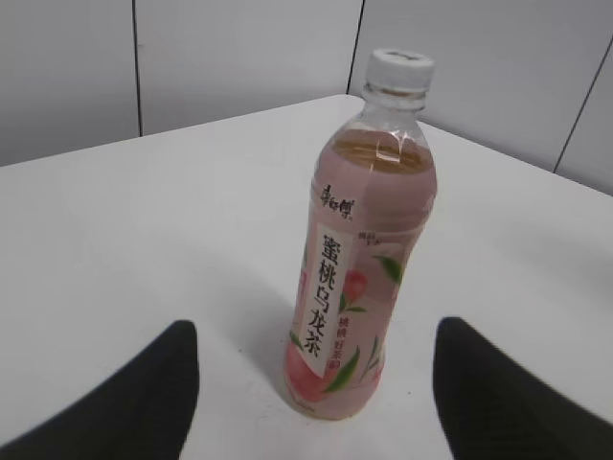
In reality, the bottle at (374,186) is 5.3 cm wide.
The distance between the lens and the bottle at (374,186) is 21.3 cm.
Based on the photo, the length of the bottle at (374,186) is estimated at 20.2 cm.
